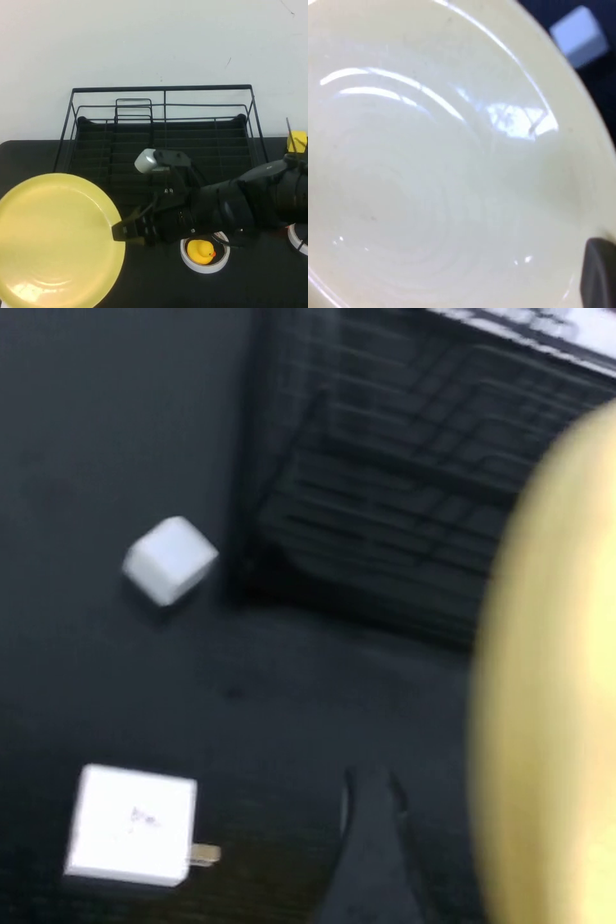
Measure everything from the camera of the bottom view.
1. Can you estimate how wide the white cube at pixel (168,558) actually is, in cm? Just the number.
4.8
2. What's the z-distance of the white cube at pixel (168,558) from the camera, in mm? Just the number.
440
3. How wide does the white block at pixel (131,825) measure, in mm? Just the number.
57
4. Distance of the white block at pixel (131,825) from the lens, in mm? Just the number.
363
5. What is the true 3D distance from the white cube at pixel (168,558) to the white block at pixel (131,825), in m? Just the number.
0.153
